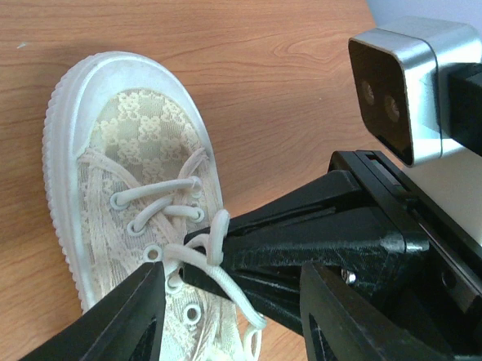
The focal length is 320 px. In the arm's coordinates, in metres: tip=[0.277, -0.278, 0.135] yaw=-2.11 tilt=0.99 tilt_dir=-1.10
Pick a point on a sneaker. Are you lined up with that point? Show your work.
Sneaker: at (131, 176)
Where the gripper would land if lowered straight down: (102, 283)
Gap right in the image ≈ -0.007 m, ignoring height (the point only appears right of the landing spot because of the viewpoint)
Gap up in the image ≈ 0.051 m
Image right, in the arm's axes = (cos(yaw), sin(yaw)) = (cos(-2.11), sin(-2.11)) = (-0.513, -0.858)
Image up, in the arm's axes = (-sin(yaw), cos(yaw)) = (0.858, -0.513)
Move = gap right · image right + gap up · image up = -0.007 · (-0.513, -0.858) + 0.051 · (0.858, -0.513) = (0.047, -0.020) m
Goal = tip + move = (0.277, -0.278) + (0.047, -0.020) = (0.324, -0.298) m
Distance to move = √(0.047² + (-0.020)²) = 0.051 m
Lined up (within 0.02 m)? 0.051 ≥ 0.02, so no
